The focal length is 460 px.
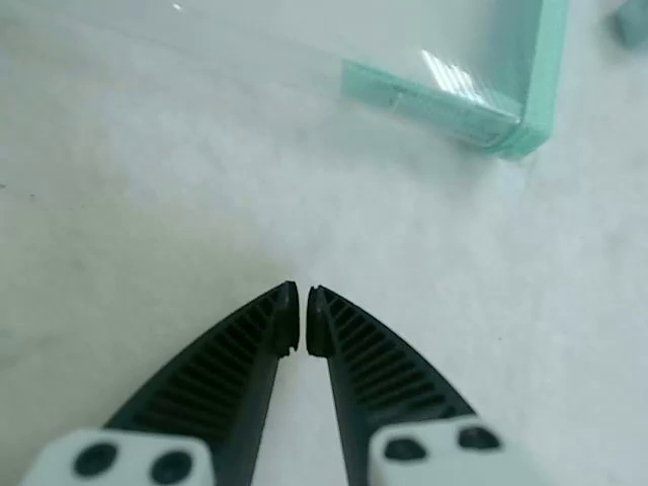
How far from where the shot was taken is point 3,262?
0.524 ft

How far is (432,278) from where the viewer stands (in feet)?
0.620

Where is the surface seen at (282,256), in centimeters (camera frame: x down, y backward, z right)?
(0.5, -17.7, -2.0)

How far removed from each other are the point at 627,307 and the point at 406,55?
0.488 ft

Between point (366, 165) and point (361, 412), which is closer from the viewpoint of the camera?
point (361, 412)

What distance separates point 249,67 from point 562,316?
168 mm

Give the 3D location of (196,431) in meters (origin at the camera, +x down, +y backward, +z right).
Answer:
(0.035, -0.084, -0.025)

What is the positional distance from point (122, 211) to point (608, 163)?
21.2 cm

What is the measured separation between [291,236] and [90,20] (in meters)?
0.113

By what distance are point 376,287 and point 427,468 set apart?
0.362 feet

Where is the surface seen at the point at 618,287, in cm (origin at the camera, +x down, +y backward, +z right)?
(2.0, -20.5, 12.7)

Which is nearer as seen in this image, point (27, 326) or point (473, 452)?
point (473, 452)

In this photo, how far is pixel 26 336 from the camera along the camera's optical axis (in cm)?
15.8

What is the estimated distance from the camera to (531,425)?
0.618ft

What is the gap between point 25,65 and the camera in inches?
6.66

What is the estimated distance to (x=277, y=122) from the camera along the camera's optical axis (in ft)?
0.601

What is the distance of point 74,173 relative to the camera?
0.168 metres

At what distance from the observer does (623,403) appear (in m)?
0.198

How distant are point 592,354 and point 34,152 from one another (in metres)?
0.238

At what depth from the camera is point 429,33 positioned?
200 millimetres

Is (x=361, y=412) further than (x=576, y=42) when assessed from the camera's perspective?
No
